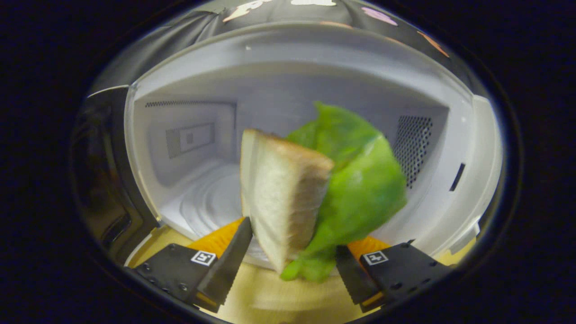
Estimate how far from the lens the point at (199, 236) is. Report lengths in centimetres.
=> 12.3 cm.
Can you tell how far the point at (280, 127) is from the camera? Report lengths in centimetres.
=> 39.1 cm.
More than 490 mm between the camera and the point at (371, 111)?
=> No.
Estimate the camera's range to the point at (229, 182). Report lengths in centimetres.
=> 23.6 cm.
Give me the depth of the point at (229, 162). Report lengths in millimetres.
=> 306 mm.
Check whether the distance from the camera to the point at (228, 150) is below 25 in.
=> Yes.
